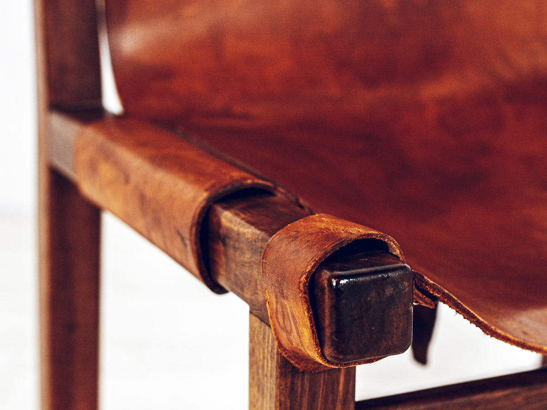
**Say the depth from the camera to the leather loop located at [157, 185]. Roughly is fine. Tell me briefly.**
About 70 centimetres from the camera.

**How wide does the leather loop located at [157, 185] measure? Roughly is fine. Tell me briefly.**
roughly 5 centimetres

